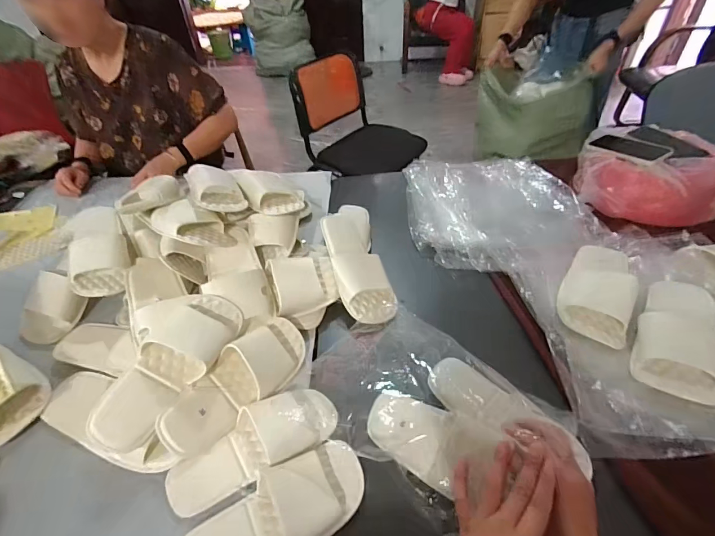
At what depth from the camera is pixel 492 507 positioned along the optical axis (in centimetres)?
38.8

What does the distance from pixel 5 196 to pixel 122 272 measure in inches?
29.55

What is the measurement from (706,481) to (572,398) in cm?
18.0

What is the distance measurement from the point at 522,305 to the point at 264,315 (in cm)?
47.6

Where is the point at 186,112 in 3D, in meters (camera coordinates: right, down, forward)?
(-0.545, -0.494, 1.194)

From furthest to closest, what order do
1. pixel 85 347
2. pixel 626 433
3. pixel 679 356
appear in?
pixel 85 347
pixel 679 356
pixel 626 433

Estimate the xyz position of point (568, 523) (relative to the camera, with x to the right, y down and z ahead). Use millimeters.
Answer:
(217, 263, 386)

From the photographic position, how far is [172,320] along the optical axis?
0.634 m

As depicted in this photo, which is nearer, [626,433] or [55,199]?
[626,433]

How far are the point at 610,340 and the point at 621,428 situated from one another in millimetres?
169

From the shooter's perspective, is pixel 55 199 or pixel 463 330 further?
pixel 55 199

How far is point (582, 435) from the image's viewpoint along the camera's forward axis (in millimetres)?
510

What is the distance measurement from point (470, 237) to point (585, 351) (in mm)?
329

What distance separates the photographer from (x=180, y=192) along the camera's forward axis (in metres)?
0.798

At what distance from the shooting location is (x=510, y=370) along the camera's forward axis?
652 millimetres

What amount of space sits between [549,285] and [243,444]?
604 mm

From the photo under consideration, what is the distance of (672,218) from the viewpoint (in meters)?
0.850

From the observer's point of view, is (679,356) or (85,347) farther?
(85,347)

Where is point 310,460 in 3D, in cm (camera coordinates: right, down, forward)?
(-6.1, 25.1, 48.8)

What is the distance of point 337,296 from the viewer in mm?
719

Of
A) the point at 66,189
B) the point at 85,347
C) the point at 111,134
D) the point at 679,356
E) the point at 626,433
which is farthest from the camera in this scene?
the point at 111,134

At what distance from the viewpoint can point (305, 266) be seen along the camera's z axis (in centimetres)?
70.0

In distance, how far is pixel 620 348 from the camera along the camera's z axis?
0.617 metres
